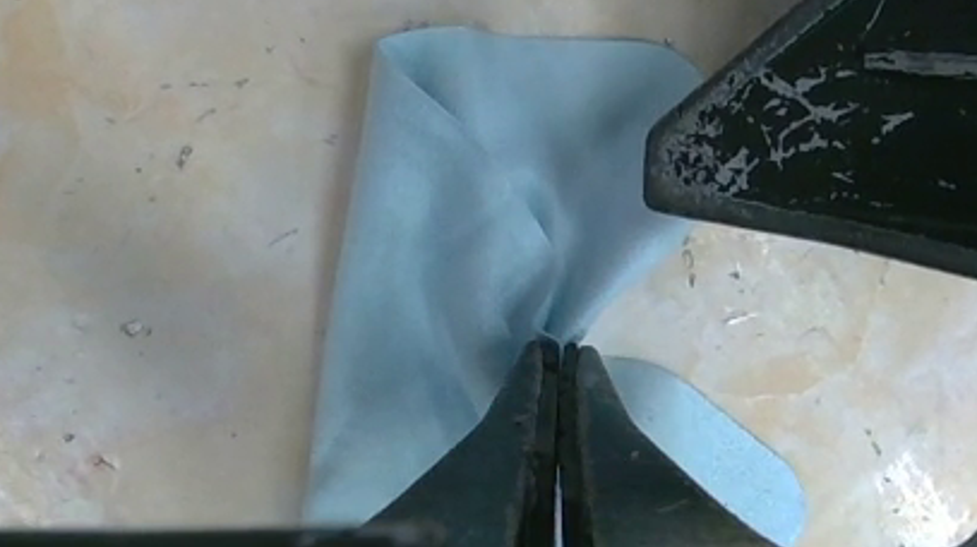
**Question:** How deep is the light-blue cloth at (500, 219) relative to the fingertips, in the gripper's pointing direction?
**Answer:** Close to 1.0 inches.

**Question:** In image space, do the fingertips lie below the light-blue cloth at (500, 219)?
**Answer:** Yes.

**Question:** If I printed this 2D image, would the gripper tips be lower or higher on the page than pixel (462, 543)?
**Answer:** In the 2D image, the gripper tips appear higher than pixel (462, 543).

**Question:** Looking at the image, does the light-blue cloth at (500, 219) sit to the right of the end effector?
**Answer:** no

